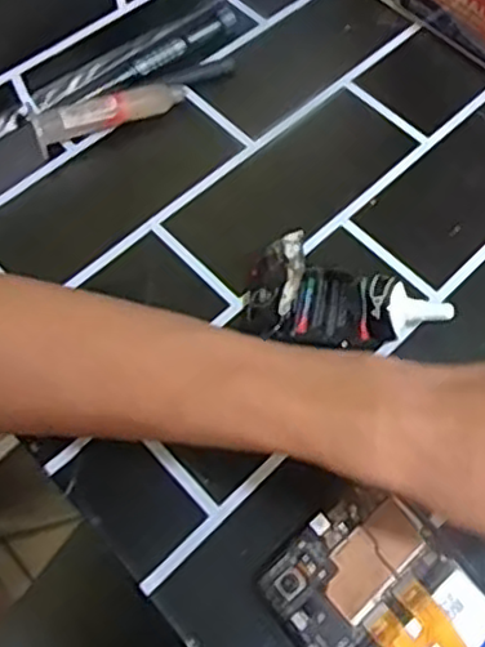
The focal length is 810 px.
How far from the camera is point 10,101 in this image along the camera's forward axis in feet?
1.54

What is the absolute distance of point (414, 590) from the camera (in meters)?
0.35

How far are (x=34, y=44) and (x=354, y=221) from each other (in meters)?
0.21

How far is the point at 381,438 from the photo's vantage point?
0.30 metres

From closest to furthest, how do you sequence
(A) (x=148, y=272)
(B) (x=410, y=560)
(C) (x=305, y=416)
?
(C) (x=305, y=416)
(B) (x=410, y=560)
(A) (x=148, y=272)

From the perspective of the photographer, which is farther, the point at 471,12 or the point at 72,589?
the point at 72,589

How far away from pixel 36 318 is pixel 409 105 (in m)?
0.27

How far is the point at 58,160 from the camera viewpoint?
46.7 centimetres

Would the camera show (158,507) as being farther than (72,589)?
No

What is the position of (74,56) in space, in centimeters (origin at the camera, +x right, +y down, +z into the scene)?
(-10.0, -15.9, 47.6)

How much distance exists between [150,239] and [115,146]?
0.229 ft

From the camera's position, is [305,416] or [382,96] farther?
[382,96]

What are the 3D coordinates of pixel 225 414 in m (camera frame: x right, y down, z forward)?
(-0.006, 0.032, 0.313)

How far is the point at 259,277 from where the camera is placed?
0.42 m

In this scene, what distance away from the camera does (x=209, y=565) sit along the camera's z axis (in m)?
0.37

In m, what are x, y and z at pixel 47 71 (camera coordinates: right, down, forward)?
(-0.114, -0.148, 0.473)

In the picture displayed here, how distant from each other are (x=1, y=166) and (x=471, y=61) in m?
0.29

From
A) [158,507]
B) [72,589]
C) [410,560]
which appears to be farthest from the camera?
[72,589]

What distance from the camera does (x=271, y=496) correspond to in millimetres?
381

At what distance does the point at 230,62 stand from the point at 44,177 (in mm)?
132

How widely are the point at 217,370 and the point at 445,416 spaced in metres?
0.09

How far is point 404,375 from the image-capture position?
312 mm

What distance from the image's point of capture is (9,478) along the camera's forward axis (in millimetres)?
1248
